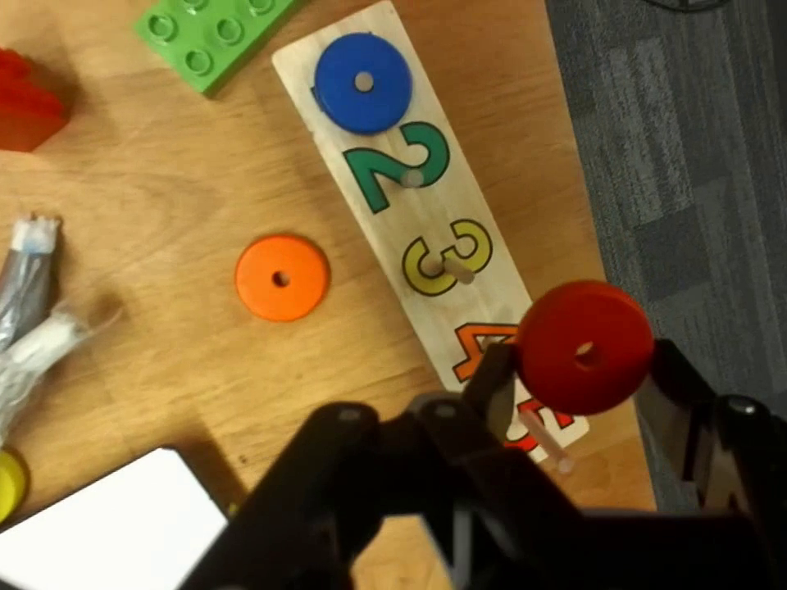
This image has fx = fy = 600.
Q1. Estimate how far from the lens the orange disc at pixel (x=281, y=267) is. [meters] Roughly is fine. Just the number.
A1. 0.25

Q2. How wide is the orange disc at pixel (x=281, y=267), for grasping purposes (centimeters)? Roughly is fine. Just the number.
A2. 4

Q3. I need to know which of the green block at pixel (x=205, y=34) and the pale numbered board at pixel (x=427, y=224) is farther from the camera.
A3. pale numbered board

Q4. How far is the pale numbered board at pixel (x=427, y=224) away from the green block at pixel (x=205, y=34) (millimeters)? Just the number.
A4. 110

